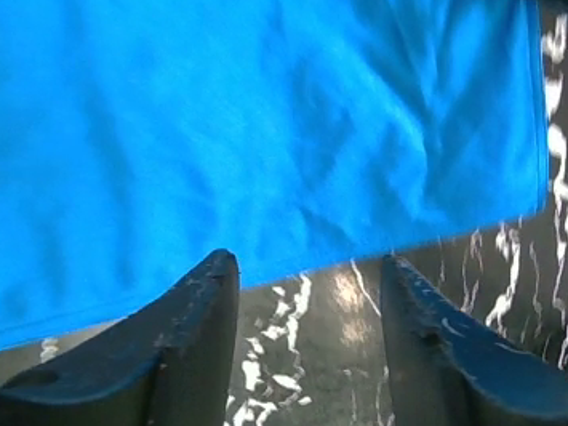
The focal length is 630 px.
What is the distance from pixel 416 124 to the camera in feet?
1.051

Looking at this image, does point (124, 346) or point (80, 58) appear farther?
point (80, 58)

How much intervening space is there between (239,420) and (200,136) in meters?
0.139

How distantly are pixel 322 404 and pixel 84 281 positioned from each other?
140 millimetres

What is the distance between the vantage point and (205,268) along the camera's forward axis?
0.132 metres

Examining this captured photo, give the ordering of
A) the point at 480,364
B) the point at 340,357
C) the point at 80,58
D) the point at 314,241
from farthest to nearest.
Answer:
the point at 340,357 > the point at 314,241 > the point at 80,58 > the point at 480,364

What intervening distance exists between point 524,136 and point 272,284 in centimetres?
17.0

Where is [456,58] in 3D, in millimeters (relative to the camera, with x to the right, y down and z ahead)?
(92, -82, 325)

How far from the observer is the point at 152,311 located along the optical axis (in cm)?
10.5

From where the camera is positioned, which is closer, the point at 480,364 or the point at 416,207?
the point at 480,364

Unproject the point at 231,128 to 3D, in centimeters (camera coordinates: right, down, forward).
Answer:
(-2.3, -3.8, 28.0)

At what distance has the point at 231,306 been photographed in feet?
0.438

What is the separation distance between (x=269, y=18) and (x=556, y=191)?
0.213 meters

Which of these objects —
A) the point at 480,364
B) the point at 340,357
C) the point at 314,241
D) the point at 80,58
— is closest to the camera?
the point at 480,364

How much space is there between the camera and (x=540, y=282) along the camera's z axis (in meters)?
0.382

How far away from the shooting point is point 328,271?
0.316 meters

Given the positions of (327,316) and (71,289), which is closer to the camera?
(71,289)

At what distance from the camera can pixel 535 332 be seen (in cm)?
38.8

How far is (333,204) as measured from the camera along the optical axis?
0.308m

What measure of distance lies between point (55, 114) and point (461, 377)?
8.39 inches

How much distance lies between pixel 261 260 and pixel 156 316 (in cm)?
19.5

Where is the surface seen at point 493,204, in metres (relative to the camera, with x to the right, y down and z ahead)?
(0.120, -0.005, 0.350)

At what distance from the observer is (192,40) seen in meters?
0.267
